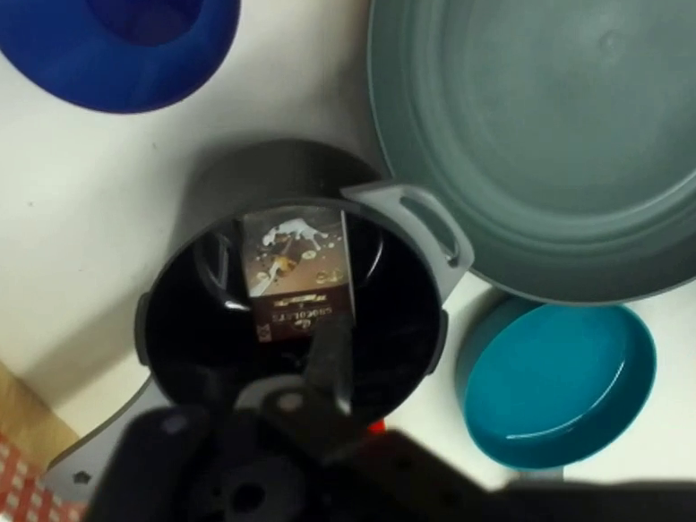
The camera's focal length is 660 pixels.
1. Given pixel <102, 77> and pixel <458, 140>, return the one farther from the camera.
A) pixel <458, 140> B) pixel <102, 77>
A
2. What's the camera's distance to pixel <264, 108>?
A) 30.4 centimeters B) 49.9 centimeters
A
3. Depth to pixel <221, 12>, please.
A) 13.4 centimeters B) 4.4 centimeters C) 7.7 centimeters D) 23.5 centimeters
D
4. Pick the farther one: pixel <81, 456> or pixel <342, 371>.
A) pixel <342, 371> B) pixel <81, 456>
B
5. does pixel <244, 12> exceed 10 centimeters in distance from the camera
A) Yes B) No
A
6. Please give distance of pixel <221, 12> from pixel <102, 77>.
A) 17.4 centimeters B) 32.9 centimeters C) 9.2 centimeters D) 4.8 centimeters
D
